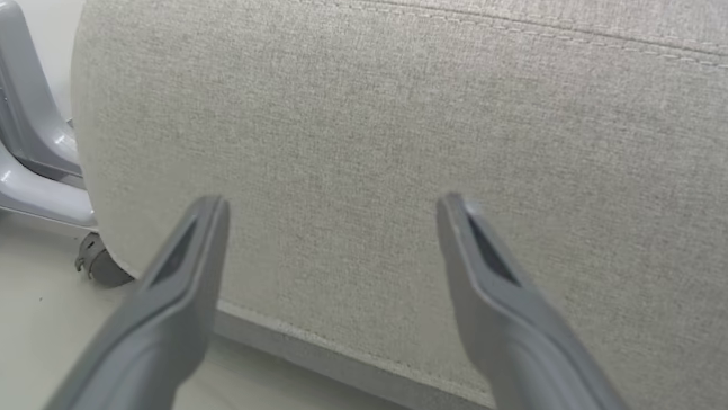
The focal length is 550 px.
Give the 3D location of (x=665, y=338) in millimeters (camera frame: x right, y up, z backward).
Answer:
(139, -61, -259)

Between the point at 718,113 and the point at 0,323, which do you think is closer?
the point at 718,113

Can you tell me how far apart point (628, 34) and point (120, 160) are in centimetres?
29.2

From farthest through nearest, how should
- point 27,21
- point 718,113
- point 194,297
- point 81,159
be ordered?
point 27,21, point 81,159, point 718,113, point 194,297

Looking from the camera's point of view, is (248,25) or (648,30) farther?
(248,25)

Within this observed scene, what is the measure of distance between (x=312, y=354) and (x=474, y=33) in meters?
0.251

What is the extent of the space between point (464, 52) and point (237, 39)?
4.56 inches

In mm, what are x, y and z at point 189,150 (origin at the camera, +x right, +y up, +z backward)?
(-100, 32, -314)

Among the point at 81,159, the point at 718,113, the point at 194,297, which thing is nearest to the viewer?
the point at 194,297

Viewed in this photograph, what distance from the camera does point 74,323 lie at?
52.2 centimetres

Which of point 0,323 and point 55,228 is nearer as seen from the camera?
point 0,323

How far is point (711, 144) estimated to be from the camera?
0.216 metres

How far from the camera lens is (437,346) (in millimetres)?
321

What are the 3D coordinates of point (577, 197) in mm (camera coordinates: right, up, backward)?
(93, 3, -241)

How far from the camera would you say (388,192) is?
274 millimetres

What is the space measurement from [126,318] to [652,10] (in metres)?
0.237

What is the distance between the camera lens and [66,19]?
0.617m

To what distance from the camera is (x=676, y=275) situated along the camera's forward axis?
0.240 metres

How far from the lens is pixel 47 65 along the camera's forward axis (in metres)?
0.614

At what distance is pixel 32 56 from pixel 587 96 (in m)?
0.587

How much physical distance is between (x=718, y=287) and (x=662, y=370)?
0.182ft

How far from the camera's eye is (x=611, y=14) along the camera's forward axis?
0.754ft

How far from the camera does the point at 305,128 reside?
0.906 ft
